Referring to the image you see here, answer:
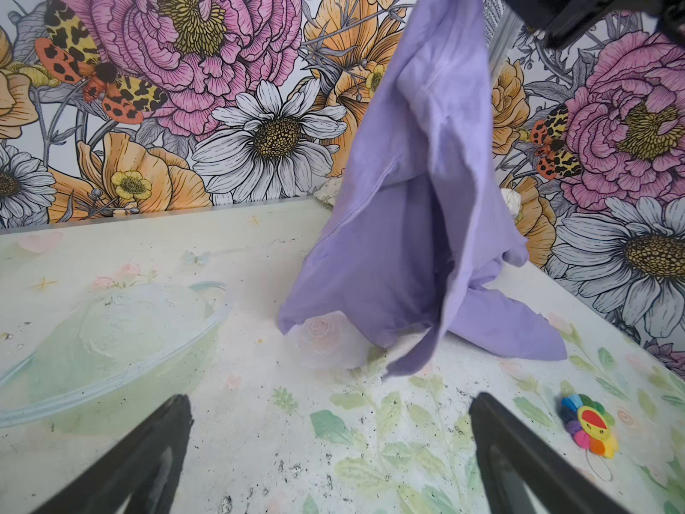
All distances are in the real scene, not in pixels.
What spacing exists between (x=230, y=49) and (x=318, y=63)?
0.167 m

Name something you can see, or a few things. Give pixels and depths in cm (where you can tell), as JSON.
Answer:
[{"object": "small rainbow flower toy", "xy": [589, 422], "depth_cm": 41.0}, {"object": "clear shallow dish", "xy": [109, 348]}, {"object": "cloth", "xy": [420, 200]}]

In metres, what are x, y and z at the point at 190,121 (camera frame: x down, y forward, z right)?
(-0.227, 0.502, -0.273)

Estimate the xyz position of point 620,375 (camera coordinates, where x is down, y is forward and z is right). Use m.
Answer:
(0.186, 0.511, 0.468)

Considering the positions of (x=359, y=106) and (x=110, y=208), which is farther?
(x=359, y=106)

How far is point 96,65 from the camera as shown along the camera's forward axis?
39.7 centimetres

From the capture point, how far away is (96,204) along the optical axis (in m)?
0.505

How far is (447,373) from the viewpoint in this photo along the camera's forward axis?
1.424 feet

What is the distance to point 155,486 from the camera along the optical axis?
0.260 ft

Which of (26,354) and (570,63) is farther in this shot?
(570,63)

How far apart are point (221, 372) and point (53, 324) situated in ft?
0.715

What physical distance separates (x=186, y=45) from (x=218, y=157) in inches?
7.09

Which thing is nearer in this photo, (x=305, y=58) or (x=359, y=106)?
(x=305, y=58)

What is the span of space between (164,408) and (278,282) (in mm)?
407

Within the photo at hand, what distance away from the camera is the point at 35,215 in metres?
0.468

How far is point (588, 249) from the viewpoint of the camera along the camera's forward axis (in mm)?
683

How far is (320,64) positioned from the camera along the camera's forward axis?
55.6 cm

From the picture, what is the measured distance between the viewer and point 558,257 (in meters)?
0.737
